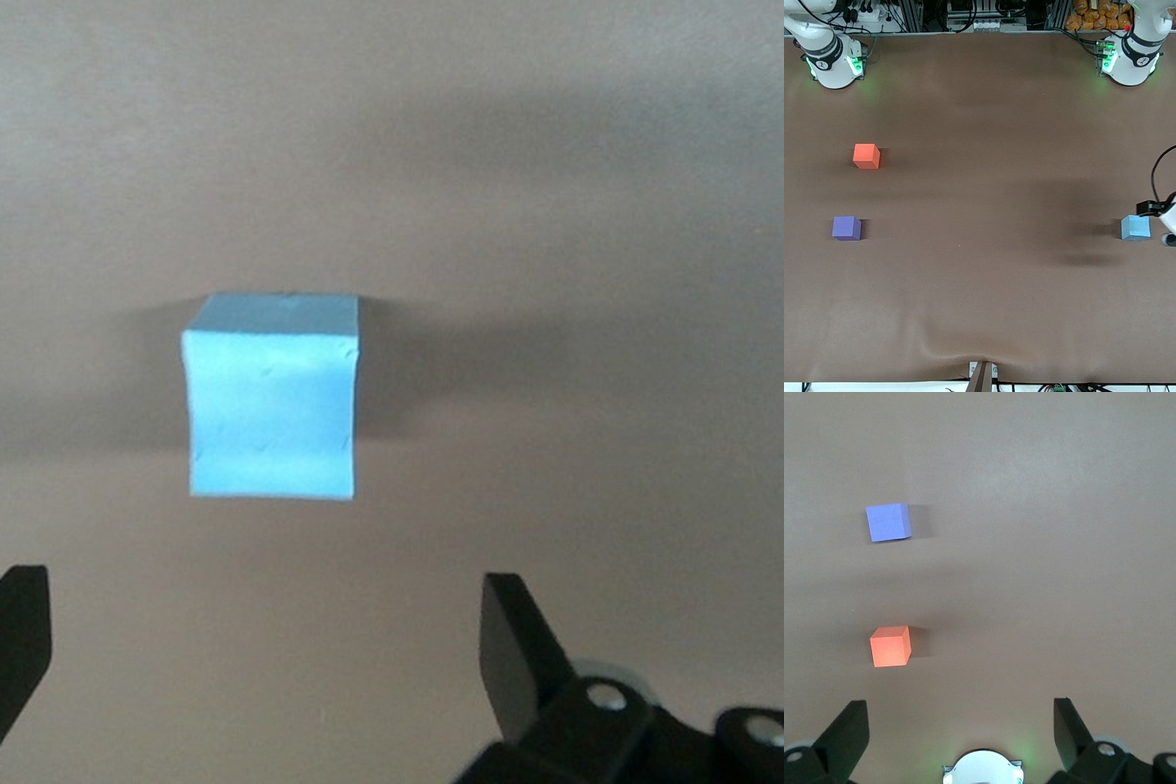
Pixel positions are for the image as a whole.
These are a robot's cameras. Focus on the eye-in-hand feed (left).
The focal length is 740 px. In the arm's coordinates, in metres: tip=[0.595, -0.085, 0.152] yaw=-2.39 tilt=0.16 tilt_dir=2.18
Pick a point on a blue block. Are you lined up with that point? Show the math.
Blue block: at (271, 396)
Going straight down, the gripper lands at: (288, 451)
Gap right in the image ≈ -0.005 m
Gap up in the image ≈ 0.020 m
Image right, in the arm's axes = (cos(yaw), sin(yaw)) = (cos(-2.39), sin(-2.39)) = (-0.731, -0.683)
Image up, in the arm's axes = (-sin(yaw), cos(yaw)) = (0.683, -0.731)
Move = gap right · image right + gap up · image up = -0.005 · (-0.731, -0.683) + 0.020 · (0.683, -0.731) = (0.017, -0.011) m
New position = tip + move = (0.595, -0.085) + (0.017, -0.011) = (0.612, -0.096) m
Length of the move = √(0.017² + (-0.011)²) = 0.02025 m
Lined up (within 0.02 m)? 0.02025 ≥ 0.02, so no
